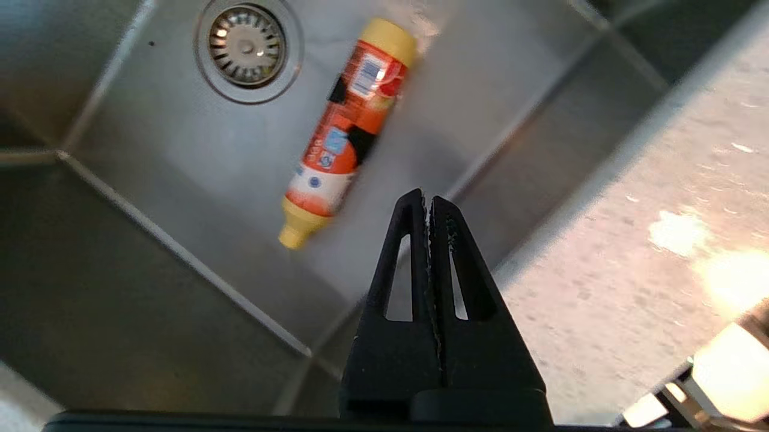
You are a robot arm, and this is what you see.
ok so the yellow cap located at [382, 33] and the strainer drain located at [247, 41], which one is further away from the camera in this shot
The strainer drain.
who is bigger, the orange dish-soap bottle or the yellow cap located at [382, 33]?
The orange dish-soap bottle.
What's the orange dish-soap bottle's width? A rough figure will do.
Roughly 5 cm.
